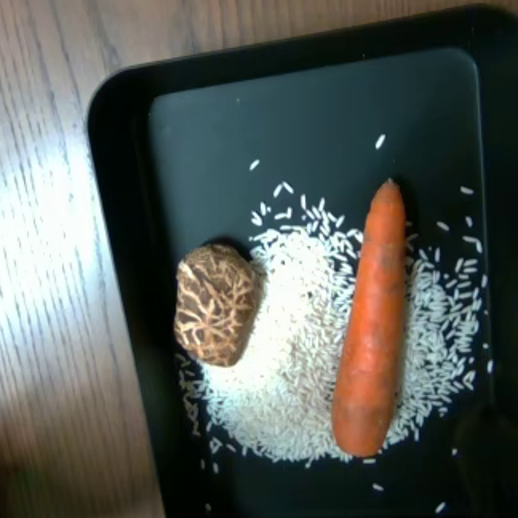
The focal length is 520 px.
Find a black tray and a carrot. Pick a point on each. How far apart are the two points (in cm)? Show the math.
Black tray: at (426, 80), depth ≈ 23.9 cm
Carrot: at (373, 349), depth ≈ 25.0 cm
Difference in the image plane ≈ 12.8 cm
Depth difference = 25.0 - 23.9 = 1.1 cm
Straight-line distance = √(difference in the image plane² + depth difference²) = √(12.8² + 1.1²) = 12.8 cm
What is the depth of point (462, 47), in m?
0.232
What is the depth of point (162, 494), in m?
0.273
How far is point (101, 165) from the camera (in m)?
0.239
